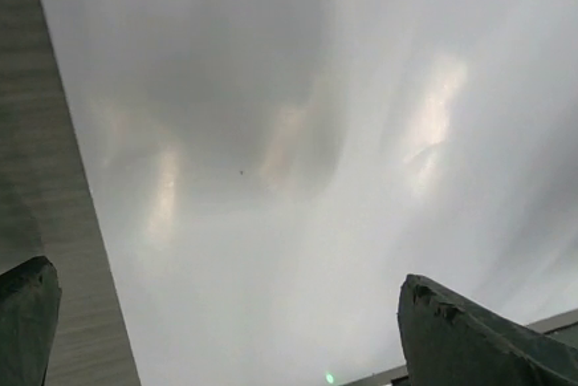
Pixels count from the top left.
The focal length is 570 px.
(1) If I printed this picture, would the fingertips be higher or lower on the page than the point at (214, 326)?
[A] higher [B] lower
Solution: [A] higher
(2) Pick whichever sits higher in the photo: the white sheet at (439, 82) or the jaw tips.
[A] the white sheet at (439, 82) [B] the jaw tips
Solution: [A] the white sheet at (439, 82)
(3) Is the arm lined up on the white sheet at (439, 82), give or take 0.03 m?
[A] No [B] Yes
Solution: [A] No
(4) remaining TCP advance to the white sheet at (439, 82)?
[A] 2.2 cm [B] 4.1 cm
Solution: [B] 4.1 cm
